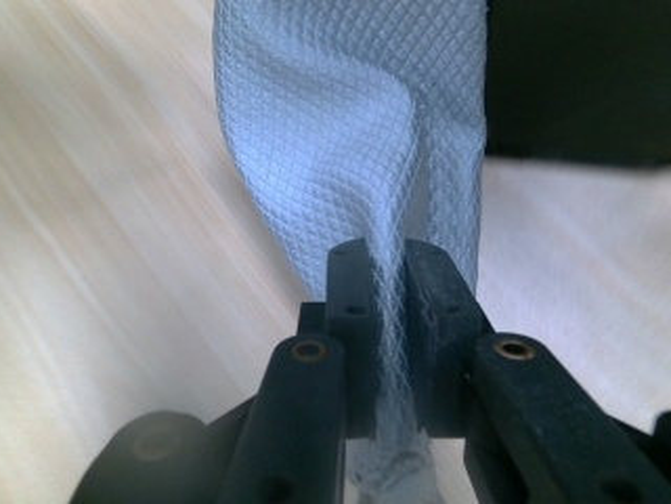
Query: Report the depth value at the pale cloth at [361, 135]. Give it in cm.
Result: 9.6
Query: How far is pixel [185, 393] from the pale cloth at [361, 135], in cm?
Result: 11.3
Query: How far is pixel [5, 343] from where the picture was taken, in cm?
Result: 17.1
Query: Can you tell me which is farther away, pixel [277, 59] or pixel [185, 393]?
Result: pixel [185, 393]
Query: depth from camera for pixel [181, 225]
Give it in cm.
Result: 17.3
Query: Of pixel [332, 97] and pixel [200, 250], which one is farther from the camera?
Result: pixel [200, 250]
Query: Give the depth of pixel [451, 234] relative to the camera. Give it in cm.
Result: 10.6
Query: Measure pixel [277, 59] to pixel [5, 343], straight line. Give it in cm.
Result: 15.3
